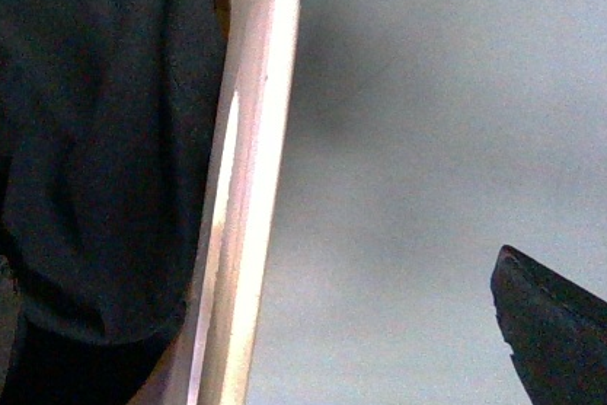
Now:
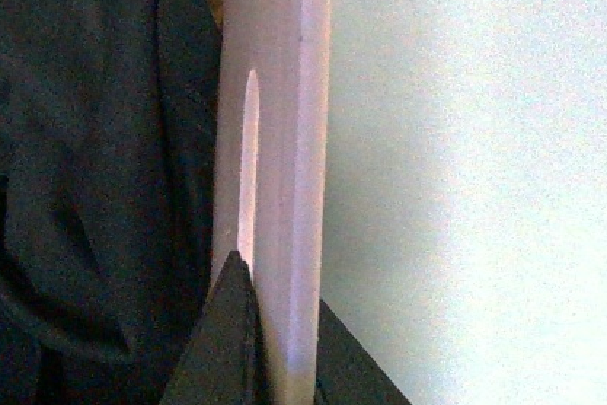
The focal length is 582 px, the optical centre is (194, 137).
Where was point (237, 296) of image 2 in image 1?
on the gripper
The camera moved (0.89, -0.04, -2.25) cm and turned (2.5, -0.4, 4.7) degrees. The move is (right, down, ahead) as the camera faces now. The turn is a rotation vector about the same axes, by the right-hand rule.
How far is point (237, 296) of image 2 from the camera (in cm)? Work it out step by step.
In image 1: it moves with the camera, so can't triangulate
Estimated depth ≈ 8.3 cm
